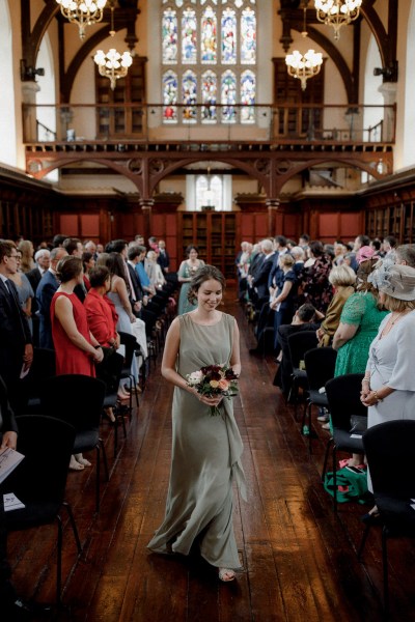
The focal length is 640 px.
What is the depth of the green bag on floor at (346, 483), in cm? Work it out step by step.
Edge pixels: (323, 485), (367, 485)
True size: about 33.6 cm
Size in pixels = 367 - 323 = 44 px
Distance from the camera = focal length * true size / size in pixels = 640 * 33.6 / 44 = 488.7 cm
